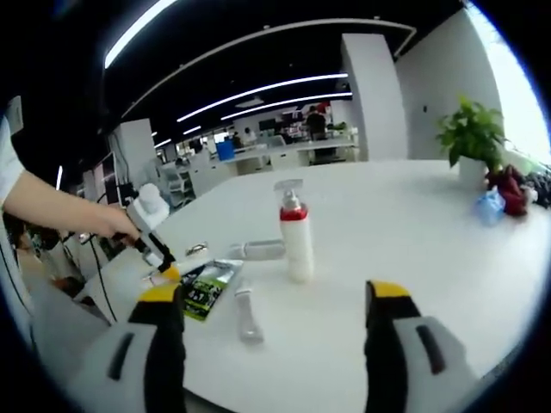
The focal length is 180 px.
Prompt: Could you estimate how much farther the spot at pixel 181,177 is from the camera than the spot at pixel 412,276?
Response: Measured from the camera, the spot at pixel 181,177 sits behind the spot at pixel 412,276 by 3.05m.

Prompt: How far do you reckon the spot at pixel 328,144 is from the spot at pixel 181,177?
Response: Going straight from the spot at pixel 328,144 to the spot at pixel 181,177 covers 2.81m.

Prompt: what depth is the spot at pixel 381,218 at
Response: Looking through the camera, the spot at pixel 381,218 is about 0.41m away.

Prompt: what depth is the spot at pixel 216,129 at
Response: Looking through the camera, the spot at pixel 216,129 is about 5.37m away.

